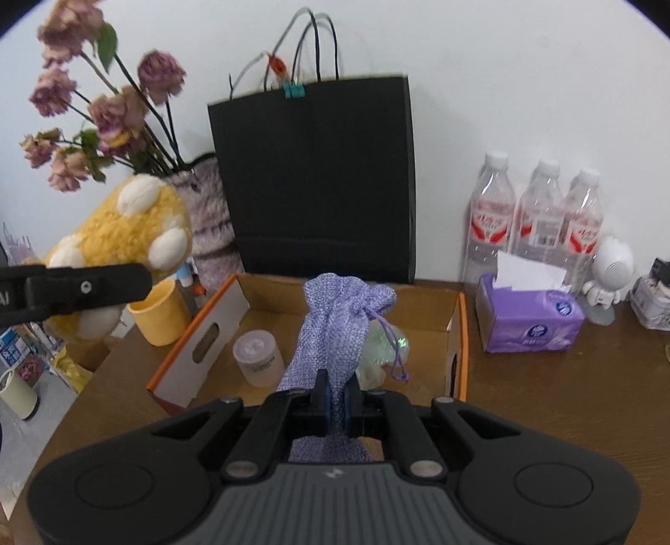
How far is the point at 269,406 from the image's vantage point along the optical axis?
3.27 inches

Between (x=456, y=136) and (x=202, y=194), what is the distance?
384 mm

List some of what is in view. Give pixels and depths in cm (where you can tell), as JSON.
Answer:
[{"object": "purple tissue pack", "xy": [531, 319], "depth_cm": 32.5}, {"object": "small translucent lidded jar", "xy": [257, 357], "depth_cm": 35.0}, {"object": "upright black paper bag", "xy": [312, 180], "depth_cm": 36.6}, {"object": "lavender drawstring pouch", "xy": [335, 327], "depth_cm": 14.6}, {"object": "brown bench", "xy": [546, 403], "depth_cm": 28.9}, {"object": "greenish crinkled wrapper", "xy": [384, 349]}]

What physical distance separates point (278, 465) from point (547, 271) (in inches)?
17.03

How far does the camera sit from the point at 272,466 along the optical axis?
0.177 feet

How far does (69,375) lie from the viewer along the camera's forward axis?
3.421 feet

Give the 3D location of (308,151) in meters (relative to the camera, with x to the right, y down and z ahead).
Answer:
(-0.031, -0.142, 0.347)

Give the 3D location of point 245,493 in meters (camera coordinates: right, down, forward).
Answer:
(-0.016, 0.039, 0.044)

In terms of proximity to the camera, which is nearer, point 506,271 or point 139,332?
point 506,271

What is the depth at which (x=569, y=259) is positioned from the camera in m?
0.36

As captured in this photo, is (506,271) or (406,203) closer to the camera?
(406,203)

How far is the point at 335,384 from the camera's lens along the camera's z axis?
4.85 inches

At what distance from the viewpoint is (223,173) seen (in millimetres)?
396

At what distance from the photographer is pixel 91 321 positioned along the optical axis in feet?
0.36

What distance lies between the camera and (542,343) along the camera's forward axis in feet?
1.12

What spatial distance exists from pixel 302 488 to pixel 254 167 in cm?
38.8

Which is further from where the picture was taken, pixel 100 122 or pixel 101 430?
pixel 101 430

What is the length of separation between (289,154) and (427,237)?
10.26 inches
